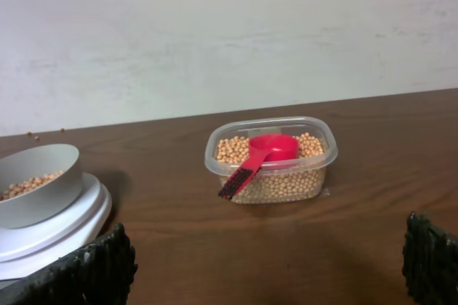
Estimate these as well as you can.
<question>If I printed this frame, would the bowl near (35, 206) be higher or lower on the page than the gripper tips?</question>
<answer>higher</answer>
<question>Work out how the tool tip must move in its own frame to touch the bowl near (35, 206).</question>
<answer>left 238 mm, down 100 mm, forward 162 mm</answer>
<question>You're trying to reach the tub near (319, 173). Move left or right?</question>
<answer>right</answer>
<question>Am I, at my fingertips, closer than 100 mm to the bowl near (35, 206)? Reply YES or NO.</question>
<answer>NO</answer>
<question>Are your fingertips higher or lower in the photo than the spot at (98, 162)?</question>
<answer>lower</answer>
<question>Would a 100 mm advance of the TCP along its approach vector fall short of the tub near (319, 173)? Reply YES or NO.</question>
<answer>YES</answer>
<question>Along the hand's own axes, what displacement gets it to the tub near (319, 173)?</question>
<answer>right 67 mm, down 87 mm, forward 213 mm</answer>
